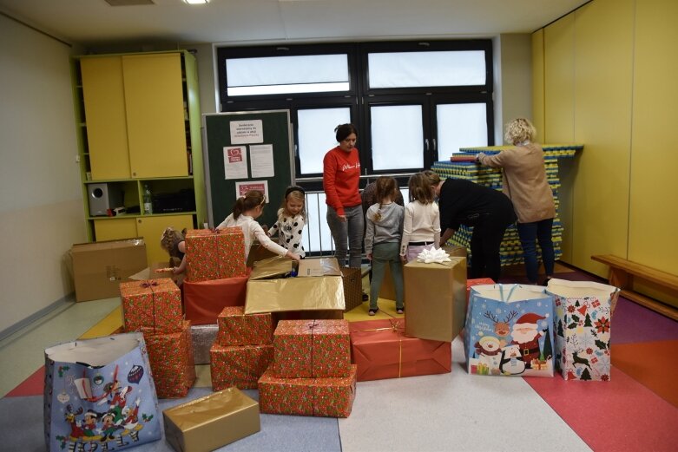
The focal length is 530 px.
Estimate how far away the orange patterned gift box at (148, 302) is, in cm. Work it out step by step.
Endpoints: (121, 305), (182, 305)
Actual size ≈ 32.1 cm
Size in pixels = 182 − 121 = 61 px
Depth = focal length × actual size / size in pixels = 530 × 32.1 / 61 = 278.9 cm
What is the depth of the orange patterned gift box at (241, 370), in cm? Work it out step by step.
Endpoints: (209, 361), (271, 361)
Actual size ≈ 33.7 cm
Size in pixels = 271 − 209 = 62 px
Depth = focal length × actual size / size in pixels = 530 × 33.7 / 62 = 288.1 cm
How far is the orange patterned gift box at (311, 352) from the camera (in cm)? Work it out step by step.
Endpoints: (273, 349), (351, 349)
Actual size ≈ 38.4 cm
Size in pixels = 351 − 273 = 78 px
Depth = focal length × actual size / size in pixels = 530 × 38.4 / 78 = 260.9 cm
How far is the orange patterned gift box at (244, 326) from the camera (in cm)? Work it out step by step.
Endpoints: (217, 326), (273, 326)
Actual size ≈ 30.6 cm
Size in pixels = 273 − 217 = 56 px
Depth = focal length × actual size / size in pixels = 530 × 30.6 / 56 = 289.6 cm
